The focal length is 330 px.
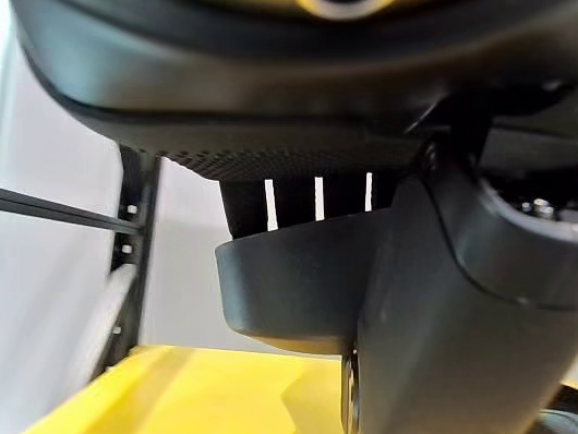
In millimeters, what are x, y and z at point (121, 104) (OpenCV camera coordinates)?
(-31, -21, 65)

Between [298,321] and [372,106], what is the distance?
0.245 feet

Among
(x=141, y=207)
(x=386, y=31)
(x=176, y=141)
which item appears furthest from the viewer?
(x=141, y=207)

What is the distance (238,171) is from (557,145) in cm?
7.2

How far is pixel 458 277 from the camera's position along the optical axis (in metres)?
0.062

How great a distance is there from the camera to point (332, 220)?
98 mm

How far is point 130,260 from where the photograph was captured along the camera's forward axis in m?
0.597

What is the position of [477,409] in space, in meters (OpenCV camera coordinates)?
(0.043, 0.044, 0.072)

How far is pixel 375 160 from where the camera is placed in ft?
0.262

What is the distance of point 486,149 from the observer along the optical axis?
0.195ft

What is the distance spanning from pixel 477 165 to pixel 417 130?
1.3cm

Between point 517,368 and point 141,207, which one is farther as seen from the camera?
point 141,207

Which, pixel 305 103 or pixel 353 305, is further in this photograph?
pixel 353 305

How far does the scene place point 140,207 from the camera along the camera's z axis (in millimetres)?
604

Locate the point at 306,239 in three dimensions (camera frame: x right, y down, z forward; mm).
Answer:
(6, 7, 103)

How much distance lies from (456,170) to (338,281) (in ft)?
0.166

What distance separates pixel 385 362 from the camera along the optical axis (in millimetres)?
81

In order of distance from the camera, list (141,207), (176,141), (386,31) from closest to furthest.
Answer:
1. (386,31)
2. (176,141)
3. (141,207)

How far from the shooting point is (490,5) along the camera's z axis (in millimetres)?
47

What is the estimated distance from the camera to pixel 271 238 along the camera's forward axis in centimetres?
11.1

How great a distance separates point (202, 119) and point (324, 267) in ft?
0.188

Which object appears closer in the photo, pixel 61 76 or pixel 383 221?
pixel 61 76
